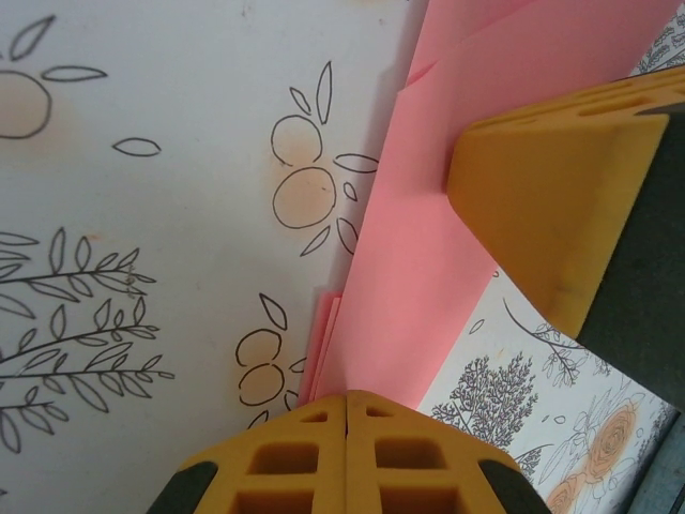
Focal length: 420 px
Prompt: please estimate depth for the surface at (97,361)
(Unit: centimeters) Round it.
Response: 6 cm

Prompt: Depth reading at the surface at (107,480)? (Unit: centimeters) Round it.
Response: 7 cm

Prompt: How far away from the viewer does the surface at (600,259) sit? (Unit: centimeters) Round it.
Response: 6 cm

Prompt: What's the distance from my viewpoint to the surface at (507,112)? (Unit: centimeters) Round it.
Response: 9 cm

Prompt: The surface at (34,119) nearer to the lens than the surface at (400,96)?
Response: yes

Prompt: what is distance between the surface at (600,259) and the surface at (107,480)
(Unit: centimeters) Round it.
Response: 9 cm

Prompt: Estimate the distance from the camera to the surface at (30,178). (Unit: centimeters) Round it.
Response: 5 cm

